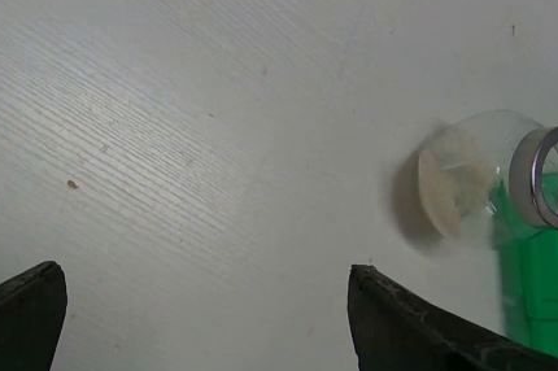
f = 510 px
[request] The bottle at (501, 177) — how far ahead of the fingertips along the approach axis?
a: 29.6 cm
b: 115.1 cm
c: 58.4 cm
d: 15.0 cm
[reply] d: 15.0 cm
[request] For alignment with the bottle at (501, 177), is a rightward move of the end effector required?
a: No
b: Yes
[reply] b: Yes
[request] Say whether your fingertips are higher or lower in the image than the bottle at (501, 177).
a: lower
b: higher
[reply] a: lower
